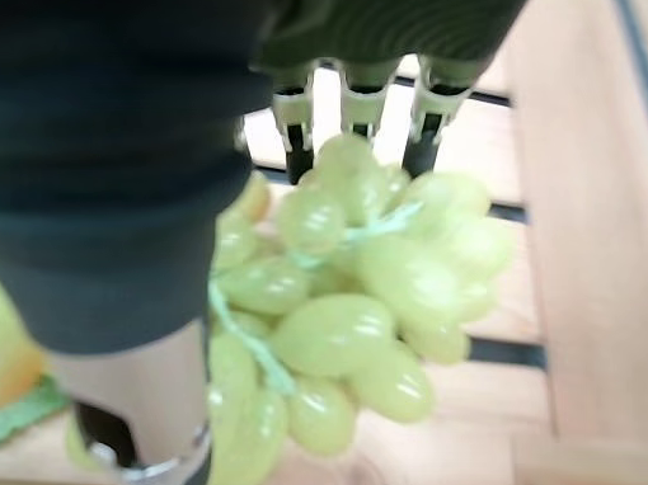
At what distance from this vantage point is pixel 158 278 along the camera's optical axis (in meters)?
0.055

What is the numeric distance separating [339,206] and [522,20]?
0.212m

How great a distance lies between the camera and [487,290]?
0.159 meters

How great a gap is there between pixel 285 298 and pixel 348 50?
0.092m

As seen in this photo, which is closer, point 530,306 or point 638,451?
point 638,451

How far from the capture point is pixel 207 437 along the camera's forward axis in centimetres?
7.7

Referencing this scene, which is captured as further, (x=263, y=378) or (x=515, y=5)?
(x=263, y=378)

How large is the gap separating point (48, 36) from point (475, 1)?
0.225 feet

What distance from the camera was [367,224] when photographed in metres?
0.154

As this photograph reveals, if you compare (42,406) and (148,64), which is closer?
(148,64)

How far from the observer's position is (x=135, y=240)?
5.0 cm

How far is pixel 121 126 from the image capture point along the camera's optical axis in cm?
4.5

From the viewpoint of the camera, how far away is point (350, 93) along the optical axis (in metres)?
0.148

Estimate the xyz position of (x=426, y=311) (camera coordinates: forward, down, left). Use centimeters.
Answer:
(13.8, 2.4, -3.5)

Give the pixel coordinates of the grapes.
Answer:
(348,300)

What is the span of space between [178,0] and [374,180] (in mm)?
118

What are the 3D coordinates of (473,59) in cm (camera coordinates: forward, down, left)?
(9.9, -4.2, -3.4)

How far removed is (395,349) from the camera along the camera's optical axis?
156 millimetres
